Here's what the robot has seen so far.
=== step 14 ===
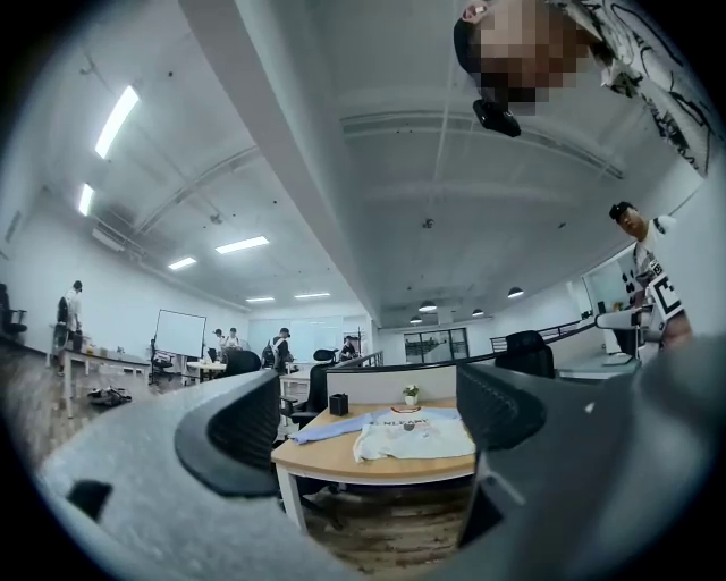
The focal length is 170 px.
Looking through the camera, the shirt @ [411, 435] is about 0.60 metres away.
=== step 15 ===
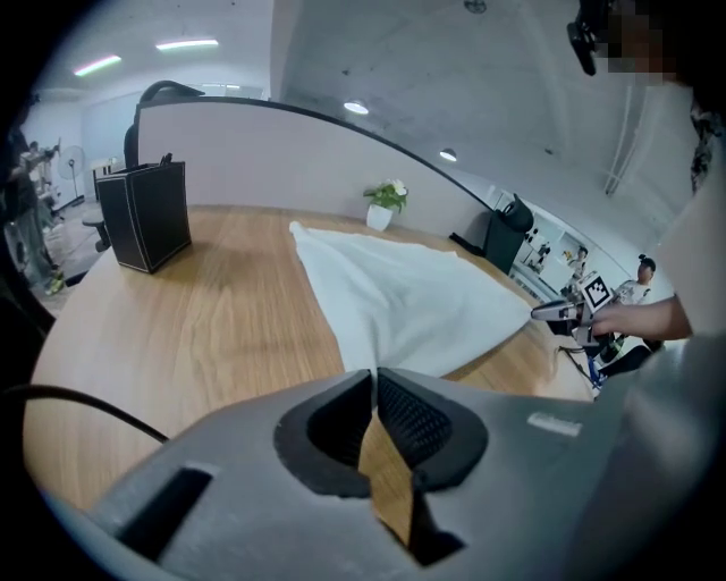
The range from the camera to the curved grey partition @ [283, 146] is 0.30 metres.
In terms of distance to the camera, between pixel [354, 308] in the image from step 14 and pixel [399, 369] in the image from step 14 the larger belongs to pixel [354, 308] in the image from step 14.
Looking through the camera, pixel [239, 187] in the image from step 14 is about 2.23 metres away.
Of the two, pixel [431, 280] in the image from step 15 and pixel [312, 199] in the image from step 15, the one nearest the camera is pixel [431, 280] in the image from step 15.
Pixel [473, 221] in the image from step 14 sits 3.27 metres from the camera.
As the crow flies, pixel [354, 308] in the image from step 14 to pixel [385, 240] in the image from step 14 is 3.01 metres.
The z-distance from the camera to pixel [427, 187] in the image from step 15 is 0.56 metres.
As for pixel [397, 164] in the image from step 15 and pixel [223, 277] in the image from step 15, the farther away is pixel [397, 164] in the image from step 15.
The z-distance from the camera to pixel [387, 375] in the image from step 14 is 1.20 metres.
